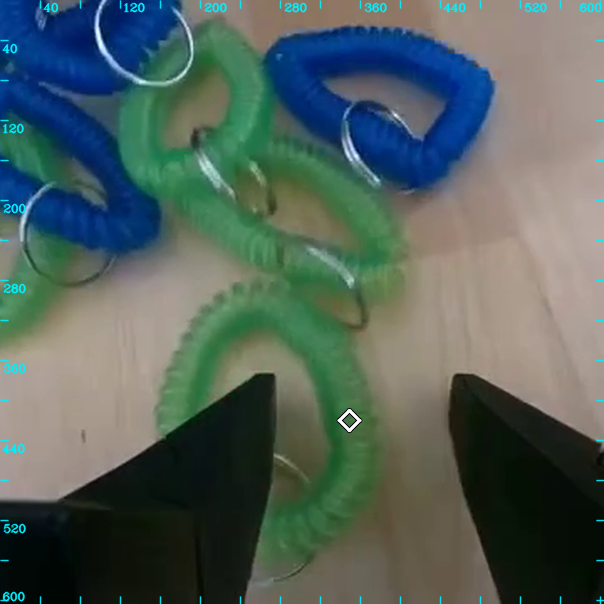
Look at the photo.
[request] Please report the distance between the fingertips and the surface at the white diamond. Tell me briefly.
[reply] Estimated at 0.9 cm.
